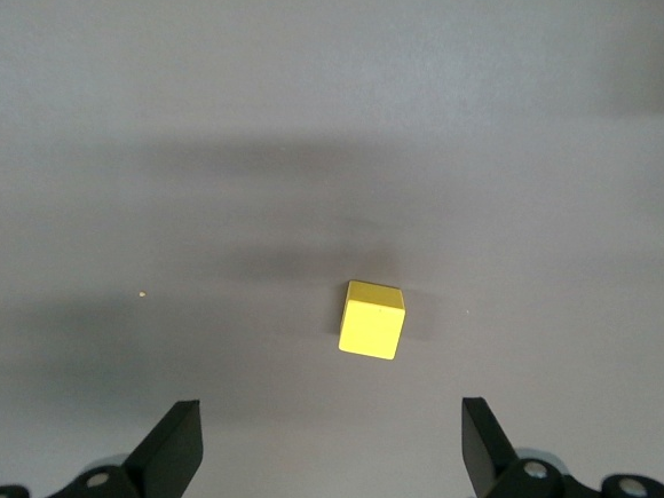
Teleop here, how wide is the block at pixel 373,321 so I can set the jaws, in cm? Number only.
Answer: 5.2
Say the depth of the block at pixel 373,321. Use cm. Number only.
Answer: 37.8
